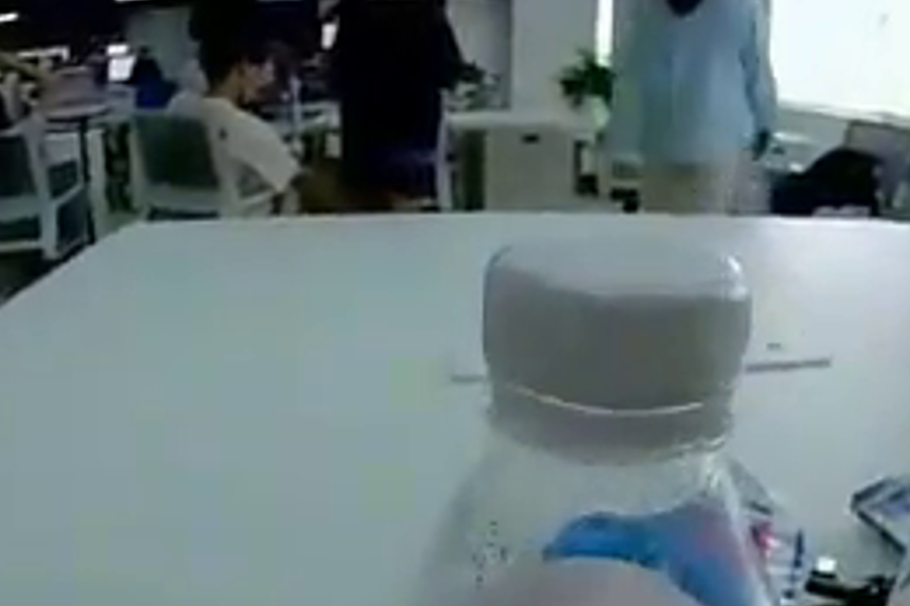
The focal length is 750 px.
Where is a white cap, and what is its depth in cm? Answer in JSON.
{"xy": [610, 334], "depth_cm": 7.5}
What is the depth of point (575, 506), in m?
0.083
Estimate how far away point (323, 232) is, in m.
0.940
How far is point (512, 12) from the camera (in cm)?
532.7
